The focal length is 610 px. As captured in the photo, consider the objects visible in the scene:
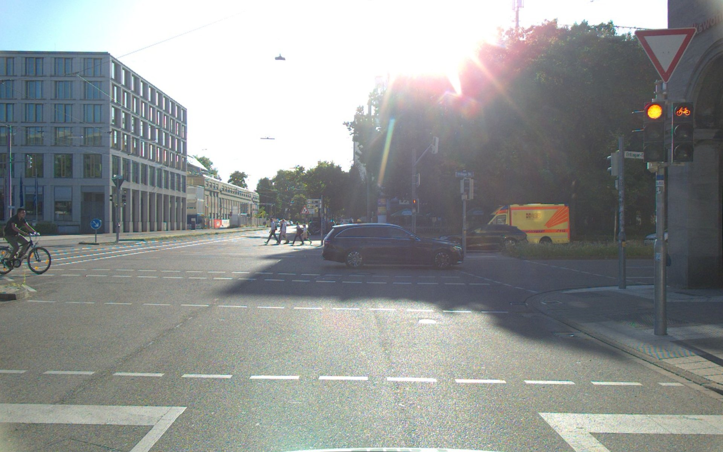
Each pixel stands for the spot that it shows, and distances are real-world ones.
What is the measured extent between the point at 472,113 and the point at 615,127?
10.1m

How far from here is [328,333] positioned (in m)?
8.84

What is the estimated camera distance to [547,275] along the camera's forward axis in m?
18.4

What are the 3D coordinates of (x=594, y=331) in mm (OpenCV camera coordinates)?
(3454, 1590, 9268)

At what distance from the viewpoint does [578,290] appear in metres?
14.3

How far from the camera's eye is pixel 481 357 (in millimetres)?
7438

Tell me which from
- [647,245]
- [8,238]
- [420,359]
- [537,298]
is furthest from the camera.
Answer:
[647,245]

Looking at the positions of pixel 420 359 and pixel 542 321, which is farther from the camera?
pixel 542 321

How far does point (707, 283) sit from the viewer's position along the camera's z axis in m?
13.7

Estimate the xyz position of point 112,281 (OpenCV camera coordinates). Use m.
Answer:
(-6.35, 1.40, 15.12)

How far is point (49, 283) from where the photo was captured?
14306mm

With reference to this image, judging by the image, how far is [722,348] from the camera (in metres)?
7.62

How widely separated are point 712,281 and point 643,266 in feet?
25.1

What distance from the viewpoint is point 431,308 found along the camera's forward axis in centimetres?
1153

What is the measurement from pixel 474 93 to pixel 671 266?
31996mm

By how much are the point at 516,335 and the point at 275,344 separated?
11.6ft

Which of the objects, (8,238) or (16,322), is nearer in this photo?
(16,322)

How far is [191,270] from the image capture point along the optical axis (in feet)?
60.3

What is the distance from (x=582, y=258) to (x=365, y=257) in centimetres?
946

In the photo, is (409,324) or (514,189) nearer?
(409,324)

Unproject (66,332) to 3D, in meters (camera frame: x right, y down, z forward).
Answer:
(-4.14, 1.45, 8.38)

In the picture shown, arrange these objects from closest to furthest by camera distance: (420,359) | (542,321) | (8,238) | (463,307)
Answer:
(420,359)
(542,321)
(463,307)
(8,238)

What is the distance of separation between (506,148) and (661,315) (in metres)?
32.4
